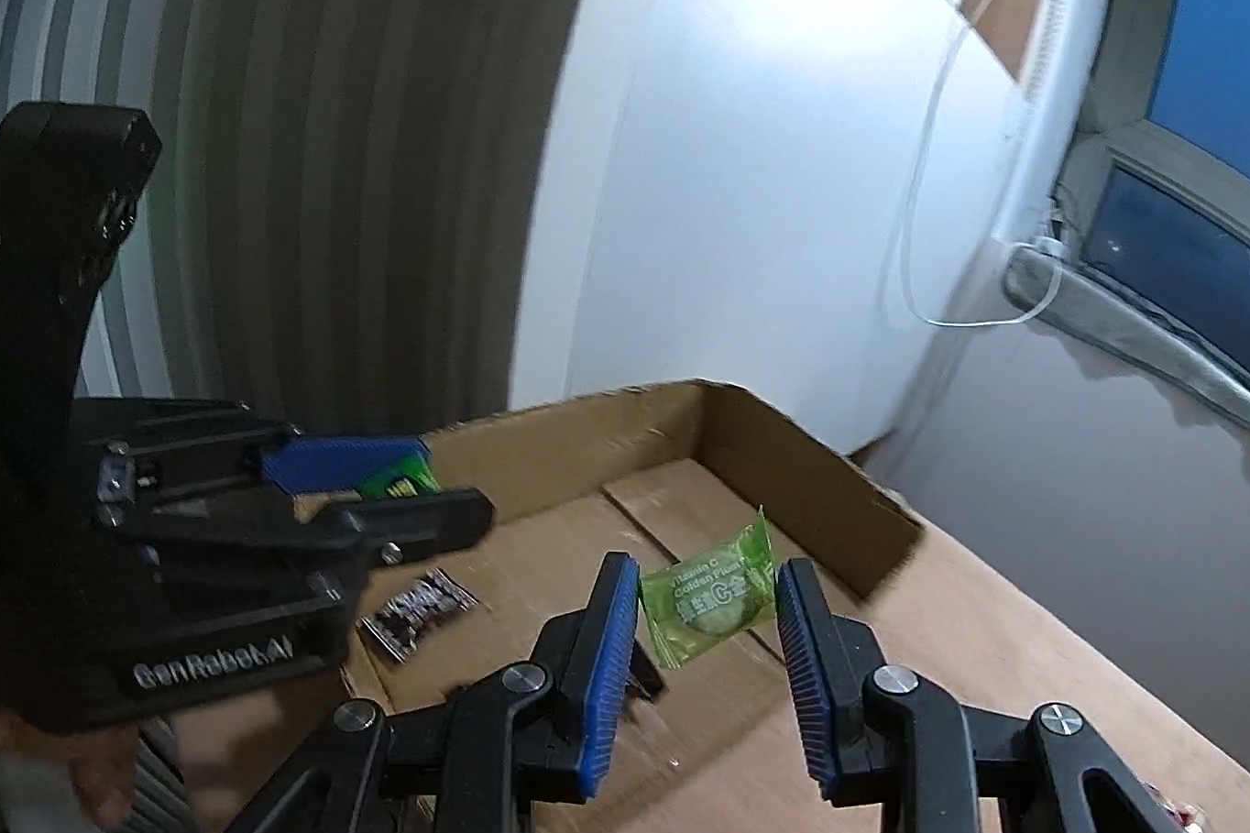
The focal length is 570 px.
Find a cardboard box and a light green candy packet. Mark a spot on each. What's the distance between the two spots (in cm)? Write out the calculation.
Cardboard box: pixel (663, 472), depth ~ 34.5 cm
Light green candy packet: pixel (709, 596), depth ~ 12.3 cm
Difference in the image plane ~ 2.7 cm
Depth difference = 34.5 - 12.3 = 22.2 cm
Distance = sqrt(difference in the image plane**2 + depth difference**2) = sqrt(2.7**2 + 22.2**2) = 22.4 cm
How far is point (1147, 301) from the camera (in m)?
1.048
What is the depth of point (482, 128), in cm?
23.3
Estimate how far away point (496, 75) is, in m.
0.216
